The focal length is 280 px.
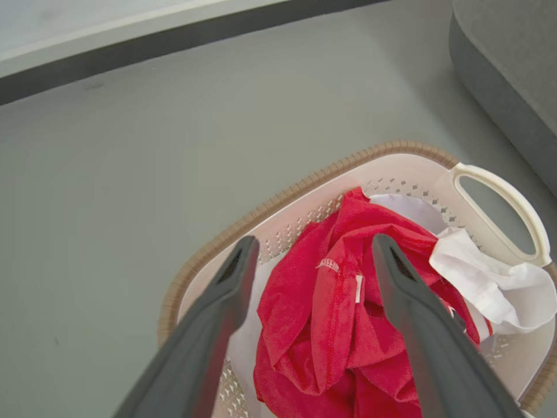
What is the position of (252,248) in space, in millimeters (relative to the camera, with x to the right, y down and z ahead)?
(-9, 14, 99)

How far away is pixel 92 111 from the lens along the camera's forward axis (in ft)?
1.56

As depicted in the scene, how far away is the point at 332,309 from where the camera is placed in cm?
19.8

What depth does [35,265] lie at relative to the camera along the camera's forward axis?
37.9 centimetres

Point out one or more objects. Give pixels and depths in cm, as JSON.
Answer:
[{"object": "handle", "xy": [509, 200], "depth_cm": 21.7}, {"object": "red clothing", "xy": [321, 314], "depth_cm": 20.0}, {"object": "basket", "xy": [309, 186], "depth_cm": 25.8}]

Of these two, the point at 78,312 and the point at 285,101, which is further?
the point at 285,101

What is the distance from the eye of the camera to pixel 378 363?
0.625ft

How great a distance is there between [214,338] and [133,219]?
37.8cm

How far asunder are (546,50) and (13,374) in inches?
28.47

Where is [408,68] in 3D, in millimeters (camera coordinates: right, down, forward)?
(244, -266, 517)

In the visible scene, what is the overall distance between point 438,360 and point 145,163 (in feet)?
1.50

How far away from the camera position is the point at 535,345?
199 mm

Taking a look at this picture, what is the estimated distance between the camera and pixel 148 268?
0.37 m

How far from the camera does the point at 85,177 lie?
1.408 ft

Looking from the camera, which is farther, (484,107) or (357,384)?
(484,107)

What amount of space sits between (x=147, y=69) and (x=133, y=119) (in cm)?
10.4

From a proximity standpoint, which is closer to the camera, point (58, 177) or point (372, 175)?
point (372, 175)

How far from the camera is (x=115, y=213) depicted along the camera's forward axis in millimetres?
407
